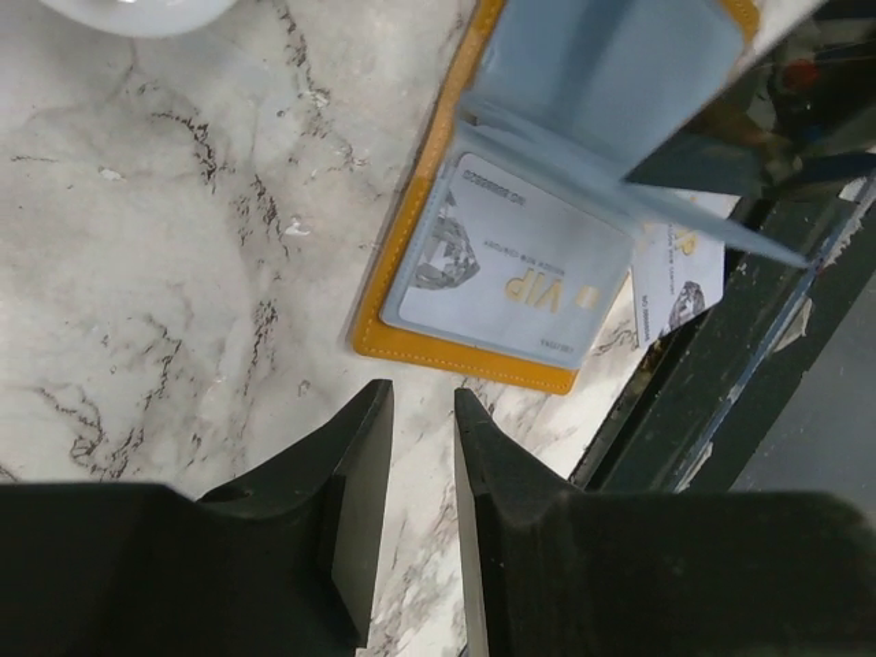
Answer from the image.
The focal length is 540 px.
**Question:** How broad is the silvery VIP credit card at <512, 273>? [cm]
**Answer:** 5.6 cm

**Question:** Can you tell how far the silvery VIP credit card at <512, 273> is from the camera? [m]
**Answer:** 0.182 m

